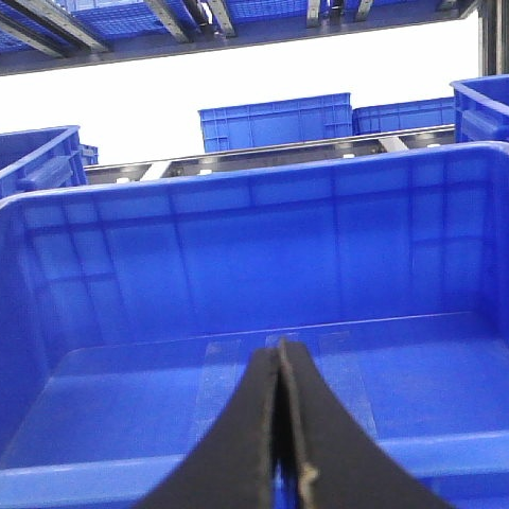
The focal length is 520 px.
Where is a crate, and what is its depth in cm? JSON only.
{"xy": [320, 117], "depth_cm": 130.6}
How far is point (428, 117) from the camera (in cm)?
154.6
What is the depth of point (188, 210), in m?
0.435
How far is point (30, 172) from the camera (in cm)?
57.2
